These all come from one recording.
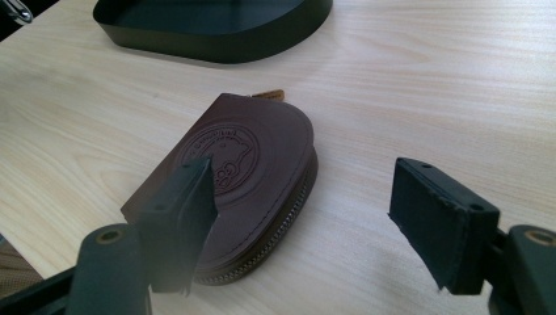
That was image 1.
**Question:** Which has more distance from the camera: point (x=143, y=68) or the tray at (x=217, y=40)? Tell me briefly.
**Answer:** The more distant is point (x=143, y=68).

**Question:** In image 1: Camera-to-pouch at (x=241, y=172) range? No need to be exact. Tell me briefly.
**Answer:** Its depth is about 15 centimeters.

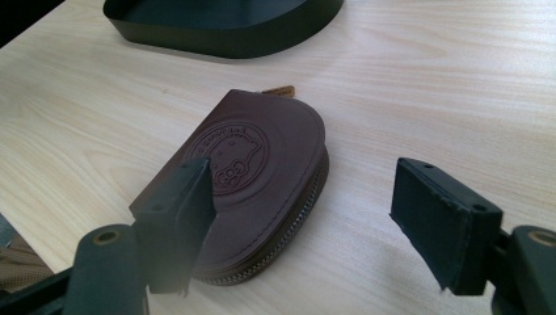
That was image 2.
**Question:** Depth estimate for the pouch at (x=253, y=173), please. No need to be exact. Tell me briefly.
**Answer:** The depth is 14 centimeters.

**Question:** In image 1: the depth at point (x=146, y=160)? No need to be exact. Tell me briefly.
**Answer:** Roughly 21 centimeters.

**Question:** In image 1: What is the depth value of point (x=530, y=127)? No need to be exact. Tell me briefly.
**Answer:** The depth is 15 centimeters.

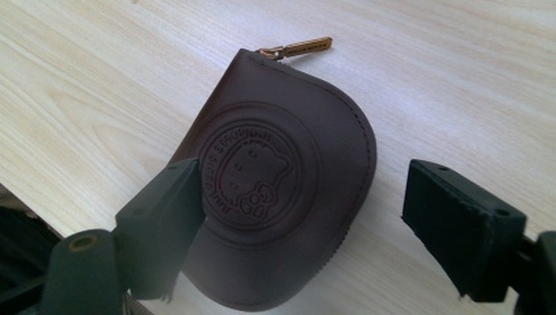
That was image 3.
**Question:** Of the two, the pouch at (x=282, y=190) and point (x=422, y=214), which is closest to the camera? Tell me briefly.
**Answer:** Should be point (x=422, y=214).

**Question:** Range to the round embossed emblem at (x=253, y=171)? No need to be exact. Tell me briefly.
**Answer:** It's roughly 13 centimeters from the lens.

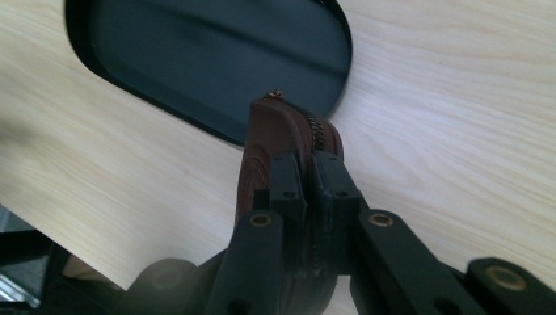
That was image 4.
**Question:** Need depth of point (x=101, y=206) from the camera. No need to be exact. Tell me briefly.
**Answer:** 31 centimeters from the camera.

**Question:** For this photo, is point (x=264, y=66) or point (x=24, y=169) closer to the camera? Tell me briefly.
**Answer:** Point (x=264, y=66) is closer to the camera.

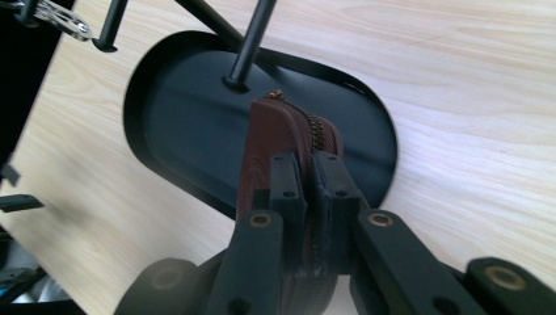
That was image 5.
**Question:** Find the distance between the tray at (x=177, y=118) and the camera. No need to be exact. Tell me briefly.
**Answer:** 32 centimeters or so.

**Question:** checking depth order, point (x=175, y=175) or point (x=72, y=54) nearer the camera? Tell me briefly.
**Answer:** Point (x=175, y=175) sits closer.

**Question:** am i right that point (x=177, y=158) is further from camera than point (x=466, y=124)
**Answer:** Yep

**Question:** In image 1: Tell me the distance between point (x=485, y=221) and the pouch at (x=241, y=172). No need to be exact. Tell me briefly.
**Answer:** The distance is about 11 centimeters.

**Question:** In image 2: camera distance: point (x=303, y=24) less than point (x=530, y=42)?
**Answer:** Nope

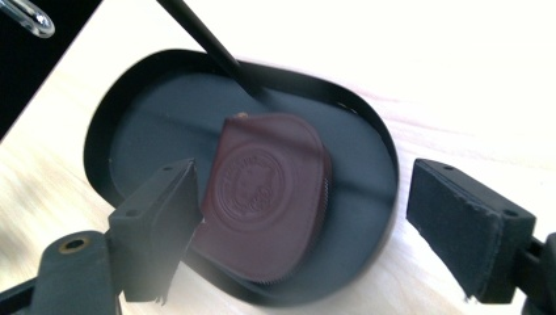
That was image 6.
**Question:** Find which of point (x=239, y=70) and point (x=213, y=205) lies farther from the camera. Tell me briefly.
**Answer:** It's point (x=239, y=70).

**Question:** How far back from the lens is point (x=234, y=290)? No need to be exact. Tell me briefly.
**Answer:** I'd estimate 20 centimeters.

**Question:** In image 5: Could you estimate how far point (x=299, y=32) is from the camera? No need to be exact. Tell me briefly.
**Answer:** Approximately 28 centimeters.

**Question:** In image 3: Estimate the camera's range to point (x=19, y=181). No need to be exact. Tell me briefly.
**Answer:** Maybe 19 centimeters.

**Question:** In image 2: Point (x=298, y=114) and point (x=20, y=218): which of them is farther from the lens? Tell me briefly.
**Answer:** That would be point (x=20, y=218).

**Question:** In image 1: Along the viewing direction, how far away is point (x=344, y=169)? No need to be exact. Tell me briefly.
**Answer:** About 17 centimeters.

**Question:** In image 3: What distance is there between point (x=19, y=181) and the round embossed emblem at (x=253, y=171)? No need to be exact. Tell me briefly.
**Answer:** approx 17 centimeters

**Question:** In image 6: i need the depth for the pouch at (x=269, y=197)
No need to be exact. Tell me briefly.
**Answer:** It's about 18 centimeters away.

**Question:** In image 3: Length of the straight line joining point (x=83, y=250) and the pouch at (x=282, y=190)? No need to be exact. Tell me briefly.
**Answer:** My estimate is 8 centimeters.

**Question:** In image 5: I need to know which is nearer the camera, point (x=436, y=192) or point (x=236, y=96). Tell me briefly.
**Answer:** Point (x=436, y=192), I think.

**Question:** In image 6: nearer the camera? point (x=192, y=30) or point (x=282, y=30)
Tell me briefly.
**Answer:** That's point (x=192, y=30).

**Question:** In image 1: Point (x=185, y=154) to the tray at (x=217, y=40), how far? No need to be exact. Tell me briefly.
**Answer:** It comes to 12 centimeters.

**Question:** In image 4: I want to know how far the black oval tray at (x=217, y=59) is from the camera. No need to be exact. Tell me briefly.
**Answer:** Depth: 28 centimeters.

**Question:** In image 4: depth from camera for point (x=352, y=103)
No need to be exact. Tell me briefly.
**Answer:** Its depth is about 25 centimeters.

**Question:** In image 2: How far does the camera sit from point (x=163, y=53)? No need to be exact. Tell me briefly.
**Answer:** 29 centimeters, roughly.

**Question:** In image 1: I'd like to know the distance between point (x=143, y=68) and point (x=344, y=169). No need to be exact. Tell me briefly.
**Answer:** About 23 centimeters.

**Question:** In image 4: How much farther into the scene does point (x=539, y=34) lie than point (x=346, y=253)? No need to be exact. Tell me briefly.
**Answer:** 14 centimeters.

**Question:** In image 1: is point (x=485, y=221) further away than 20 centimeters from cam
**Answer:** Nope

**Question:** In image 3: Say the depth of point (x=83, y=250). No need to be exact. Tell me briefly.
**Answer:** Somewhere near 6 centimeters.

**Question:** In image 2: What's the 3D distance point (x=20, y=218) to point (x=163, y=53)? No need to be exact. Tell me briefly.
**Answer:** The distance is about 19 centimeters.

